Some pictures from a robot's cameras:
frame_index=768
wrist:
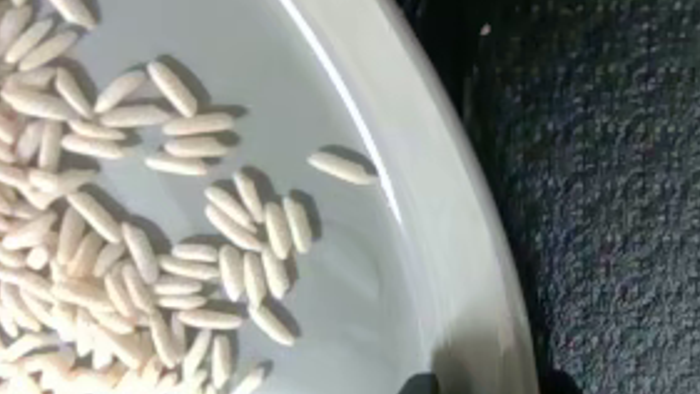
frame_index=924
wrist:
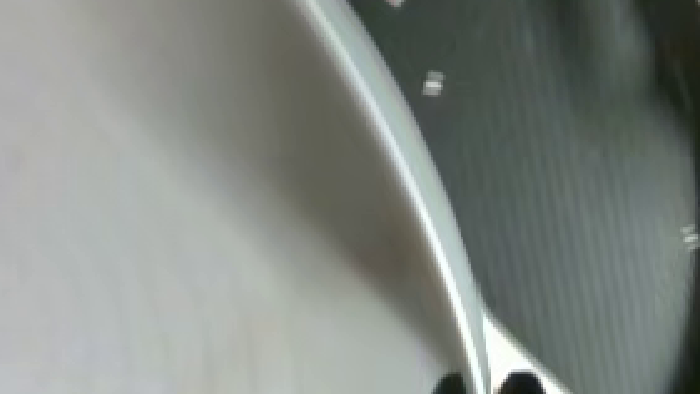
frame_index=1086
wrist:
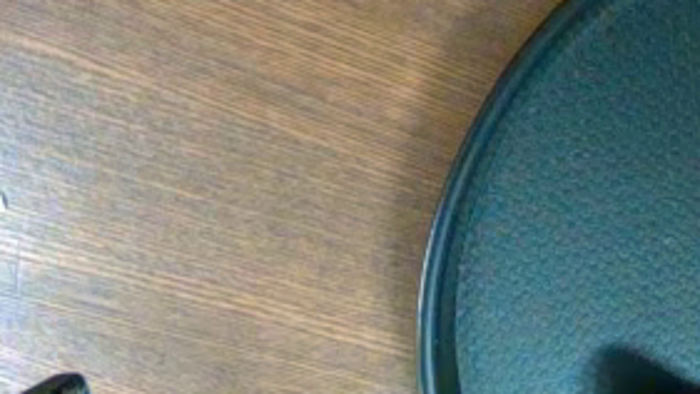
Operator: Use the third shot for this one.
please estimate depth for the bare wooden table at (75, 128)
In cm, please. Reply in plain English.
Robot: 31.9 cm from the camera.
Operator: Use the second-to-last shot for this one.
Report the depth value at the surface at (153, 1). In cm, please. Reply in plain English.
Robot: It's 11.3 cm away.
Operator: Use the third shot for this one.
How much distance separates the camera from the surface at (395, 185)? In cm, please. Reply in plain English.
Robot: About 31.7 cm from the camera.
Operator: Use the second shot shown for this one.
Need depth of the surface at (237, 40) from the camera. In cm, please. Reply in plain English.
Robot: Somewhere near 11.0 cm.
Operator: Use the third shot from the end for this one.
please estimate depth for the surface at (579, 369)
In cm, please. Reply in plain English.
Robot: It's roughly 10.2 cm from the lens.
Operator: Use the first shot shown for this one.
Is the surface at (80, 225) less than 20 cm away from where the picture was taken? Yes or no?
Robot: Yes.
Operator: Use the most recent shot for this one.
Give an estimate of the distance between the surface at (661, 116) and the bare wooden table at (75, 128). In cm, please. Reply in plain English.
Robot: Roughly 22.1 cm in a straight line.
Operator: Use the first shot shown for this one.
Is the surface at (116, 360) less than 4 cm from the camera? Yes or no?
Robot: No.
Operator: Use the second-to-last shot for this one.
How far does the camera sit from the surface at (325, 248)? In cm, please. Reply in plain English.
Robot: Roughly 11.3 cm.
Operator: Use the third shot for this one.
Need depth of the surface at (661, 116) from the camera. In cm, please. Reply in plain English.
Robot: Depth: 30.2 cm.
